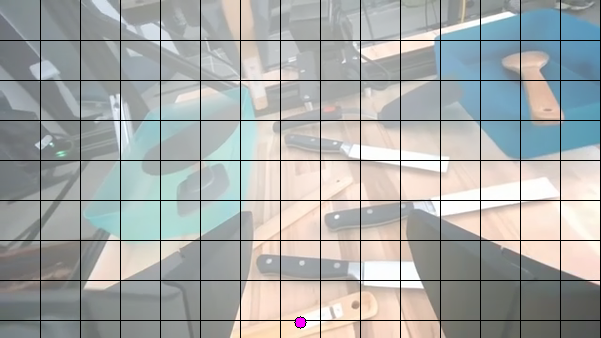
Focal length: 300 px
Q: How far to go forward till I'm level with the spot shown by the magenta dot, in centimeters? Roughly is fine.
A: about 11 cm
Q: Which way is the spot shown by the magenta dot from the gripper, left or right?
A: left
